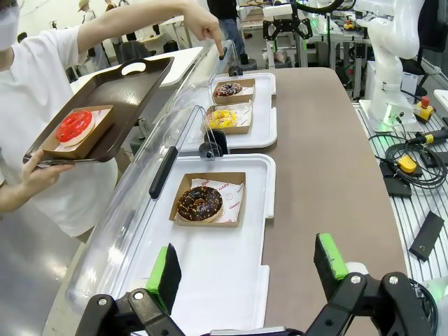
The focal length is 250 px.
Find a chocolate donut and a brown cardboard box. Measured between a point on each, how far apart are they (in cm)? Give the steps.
Chocolate donut: pixel (199, 204), depth ≈ 50.6 cm
Brown cardboard box: pixel (231, 178), depth ≈ 55.8 cm
Difference in the image plane ≈ 8.3 cm
Depth difference = 55.8 − 50.6 = 5.2 cm
Straight-line distance = √(difference in the image plane² + depth difference²) = √(8.3² + 5.2²) = 9.8 cm
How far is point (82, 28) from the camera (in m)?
0.534
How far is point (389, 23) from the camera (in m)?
0.594
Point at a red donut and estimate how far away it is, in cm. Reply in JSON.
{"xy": [75, 127], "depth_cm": 43.3}
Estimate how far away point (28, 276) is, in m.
1.477
